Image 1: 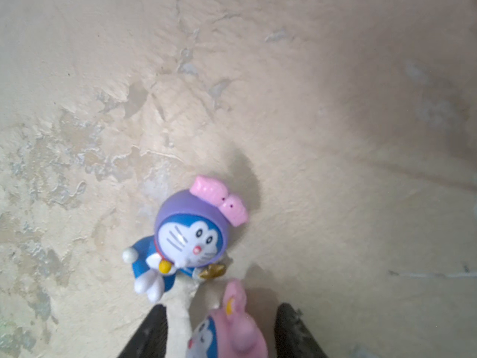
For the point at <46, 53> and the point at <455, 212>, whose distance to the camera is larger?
the point at <46, 53>

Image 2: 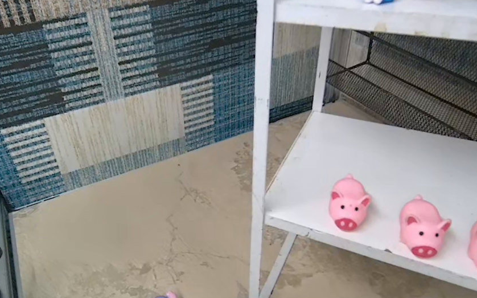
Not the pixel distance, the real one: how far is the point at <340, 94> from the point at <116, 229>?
about 58.9cm

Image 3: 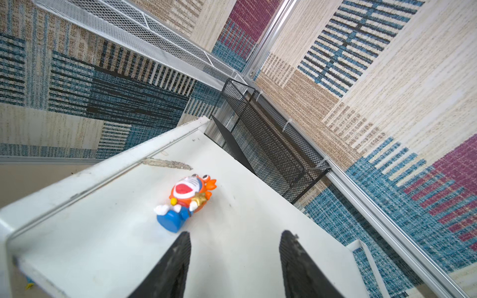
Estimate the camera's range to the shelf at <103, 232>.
about 10.2cm

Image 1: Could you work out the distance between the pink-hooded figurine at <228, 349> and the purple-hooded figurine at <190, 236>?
about 3.4cm

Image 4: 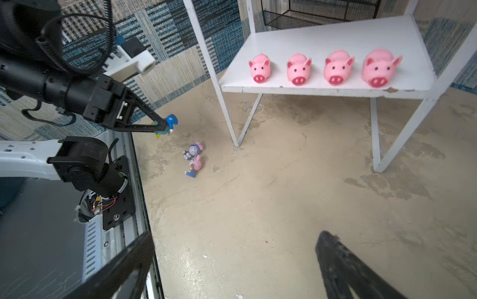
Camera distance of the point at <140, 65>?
about 28.4cm

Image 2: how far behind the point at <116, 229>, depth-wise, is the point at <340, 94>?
about 34.8cm

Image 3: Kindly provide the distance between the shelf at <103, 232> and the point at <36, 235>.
about 2.8cm

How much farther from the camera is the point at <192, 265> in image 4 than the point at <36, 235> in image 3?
20.7cm

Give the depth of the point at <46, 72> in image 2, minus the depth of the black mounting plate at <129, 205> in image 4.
22.6cm

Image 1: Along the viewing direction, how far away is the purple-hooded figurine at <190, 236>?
about 8.7cm

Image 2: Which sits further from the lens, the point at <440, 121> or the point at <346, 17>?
the point at <440, 121>

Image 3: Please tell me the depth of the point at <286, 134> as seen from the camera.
about 46.3cm

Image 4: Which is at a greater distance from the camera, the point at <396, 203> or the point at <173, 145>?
the point at <173, 145>

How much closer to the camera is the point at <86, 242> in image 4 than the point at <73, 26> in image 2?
24.3cm

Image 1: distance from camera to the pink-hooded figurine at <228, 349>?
about 7.8cm

